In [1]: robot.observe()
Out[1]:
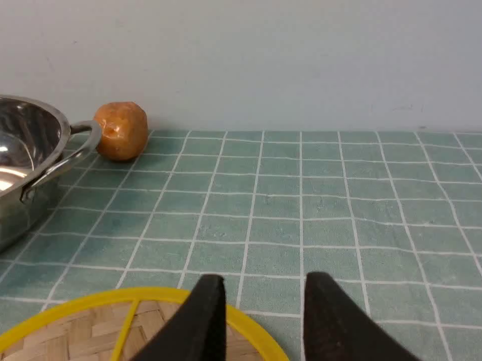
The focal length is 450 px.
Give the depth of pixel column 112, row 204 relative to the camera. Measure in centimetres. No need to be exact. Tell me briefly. Looks like 46 cm.
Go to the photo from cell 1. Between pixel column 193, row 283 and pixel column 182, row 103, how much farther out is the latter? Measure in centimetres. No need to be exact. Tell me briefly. 24 cm more distance.
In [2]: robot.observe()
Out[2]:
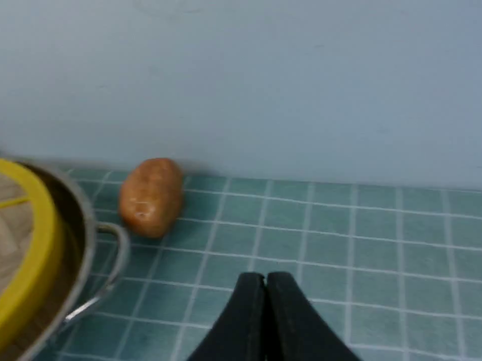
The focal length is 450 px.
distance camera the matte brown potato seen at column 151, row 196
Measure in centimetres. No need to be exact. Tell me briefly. Looks like 45 cm.
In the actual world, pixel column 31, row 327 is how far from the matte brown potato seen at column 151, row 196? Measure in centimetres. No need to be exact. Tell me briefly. Roughly 16 cm.
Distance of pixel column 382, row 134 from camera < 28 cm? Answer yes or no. no
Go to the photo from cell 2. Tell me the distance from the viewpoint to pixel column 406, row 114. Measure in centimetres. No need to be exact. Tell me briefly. Roughly 44 cm from the viewpoint.
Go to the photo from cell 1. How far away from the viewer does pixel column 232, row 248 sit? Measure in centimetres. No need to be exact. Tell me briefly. Around 39 cm.
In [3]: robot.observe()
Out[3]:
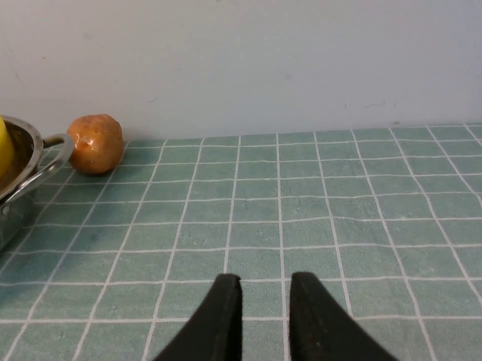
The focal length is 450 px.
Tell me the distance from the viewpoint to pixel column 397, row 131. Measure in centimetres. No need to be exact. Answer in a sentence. Pixel column 397, row 131 sits about 58 cm away.
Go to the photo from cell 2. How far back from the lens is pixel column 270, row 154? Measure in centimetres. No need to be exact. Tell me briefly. Depth: 51 cm.
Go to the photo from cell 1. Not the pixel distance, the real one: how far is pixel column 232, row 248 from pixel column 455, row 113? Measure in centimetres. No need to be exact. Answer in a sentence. I'd say 35 cm.
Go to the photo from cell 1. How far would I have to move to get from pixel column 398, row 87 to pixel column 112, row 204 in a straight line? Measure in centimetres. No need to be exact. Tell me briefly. Looks like 36 cm.
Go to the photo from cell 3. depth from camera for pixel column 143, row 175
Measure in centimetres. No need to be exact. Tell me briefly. Roughly 53 cm from the viewpoint.
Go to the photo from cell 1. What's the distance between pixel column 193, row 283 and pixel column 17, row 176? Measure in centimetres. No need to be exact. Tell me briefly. Roughly 27 cm.
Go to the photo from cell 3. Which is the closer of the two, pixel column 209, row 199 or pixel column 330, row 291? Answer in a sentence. It's pixel column 330, row 291.
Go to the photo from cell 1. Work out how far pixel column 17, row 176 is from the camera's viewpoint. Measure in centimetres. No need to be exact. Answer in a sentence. Its depth is about 50 cm.
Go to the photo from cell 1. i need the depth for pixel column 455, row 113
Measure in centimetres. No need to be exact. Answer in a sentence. The camera is 56 cm from pixel column 455, row 113.
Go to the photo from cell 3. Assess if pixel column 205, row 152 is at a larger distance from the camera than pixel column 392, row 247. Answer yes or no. yes
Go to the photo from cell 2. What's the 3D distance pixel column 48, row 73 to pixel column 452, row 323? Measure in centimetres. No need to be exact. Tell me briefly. Straight line: 45 cm.
